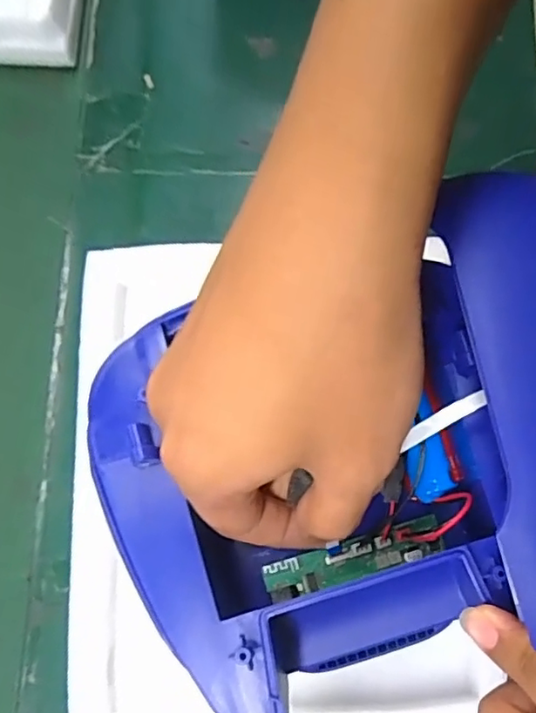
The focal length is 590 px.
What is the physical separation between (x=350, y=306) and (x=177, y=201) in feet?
1.324

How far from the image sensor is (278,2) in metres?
0.623

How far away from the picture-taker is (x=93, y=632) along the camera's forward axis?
395 millimetres

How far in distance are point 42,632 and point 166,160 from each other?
39.8 cm

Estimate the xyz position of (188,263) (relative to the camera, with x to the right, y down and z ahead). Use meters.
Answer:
(-0.053, -0.061, 0.497)

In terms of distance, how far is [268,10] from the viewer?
24.41 inches

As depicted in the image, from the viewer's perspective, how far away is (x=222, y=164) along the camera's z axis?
0.568 m

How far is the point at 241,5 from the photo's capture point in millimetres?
625

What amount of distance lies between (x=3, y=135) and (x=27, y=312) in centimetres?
15.9

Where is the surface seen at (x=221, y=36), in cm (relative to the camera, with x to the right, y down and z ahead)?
(-2.9, -27.2, 62.3)

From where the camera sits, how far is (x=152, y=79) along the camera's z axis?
61.0cm

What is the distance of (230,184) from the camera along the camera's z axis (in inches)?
21.70

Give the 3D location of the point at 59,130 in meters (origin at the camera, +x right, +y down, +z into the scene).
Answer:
(-0.167, -0.179, 0.603)

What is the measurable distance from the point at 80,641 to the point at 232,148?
418 millimetres

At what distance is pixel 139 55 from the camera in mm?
619

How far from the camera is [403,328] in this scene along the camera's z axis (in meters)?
0.165
